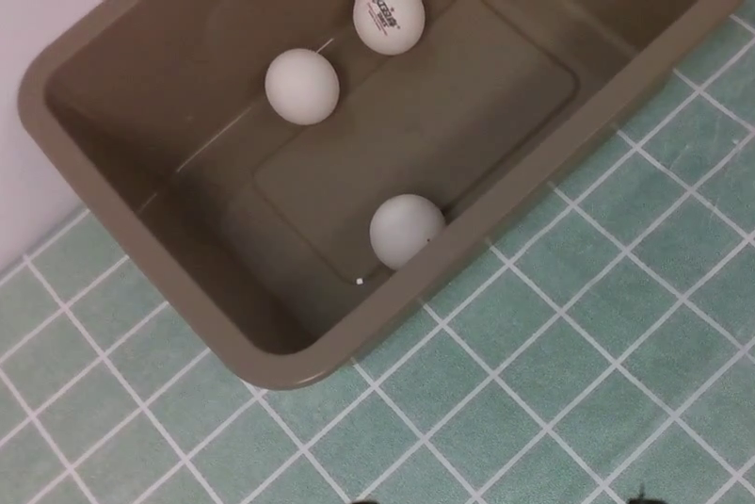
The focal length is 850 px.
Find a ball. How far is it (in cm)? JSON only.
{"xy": [302, 78], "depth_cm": 45.2}
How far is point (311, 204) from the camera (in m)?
0.464
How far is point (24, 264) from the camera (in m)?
0.483
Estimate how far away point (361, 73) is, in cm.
48.8
